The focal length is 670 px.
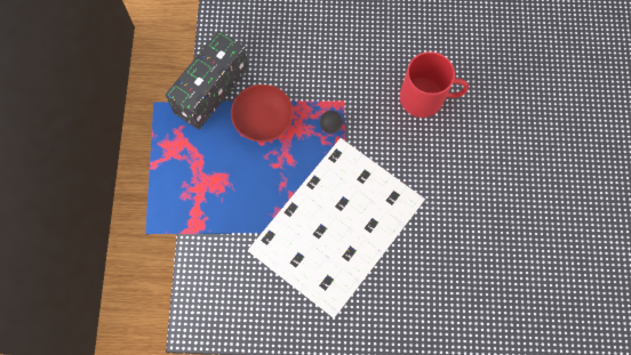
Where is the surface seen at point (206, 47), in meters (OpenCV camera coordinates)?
(-0.215, -0.256, 1.317)

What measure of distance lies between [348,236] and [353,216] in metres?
0.04

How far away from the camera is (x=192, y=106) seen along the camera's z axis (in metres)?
1.28

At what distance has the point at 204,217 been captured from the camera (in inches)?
51.35

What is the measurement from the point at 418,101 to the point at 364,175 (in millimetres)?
180

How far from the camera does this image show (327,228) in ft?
4.27

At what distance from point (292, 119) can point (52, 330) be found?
776 mm

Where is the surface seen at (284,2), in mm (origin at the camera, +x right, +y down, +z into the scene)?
(-69, -378, 1461)

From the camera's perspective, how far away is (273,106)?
137.7cm

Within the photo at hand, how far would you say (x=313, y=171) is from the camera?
1338mm

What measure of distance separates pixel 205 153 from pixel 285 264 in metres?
0.28

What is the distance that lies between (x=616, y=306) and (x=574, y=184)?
0.815 ft

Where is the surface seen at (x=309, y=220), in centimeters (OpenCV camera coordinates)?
(-1.3, 8.5, 130.6)

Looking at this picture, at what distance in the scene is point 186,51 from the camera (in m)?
2.18

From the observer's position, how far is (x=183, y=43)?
2184mm

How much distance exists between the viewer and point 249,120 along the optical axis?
53.79 inches

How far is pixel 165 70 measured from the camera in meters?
2.15
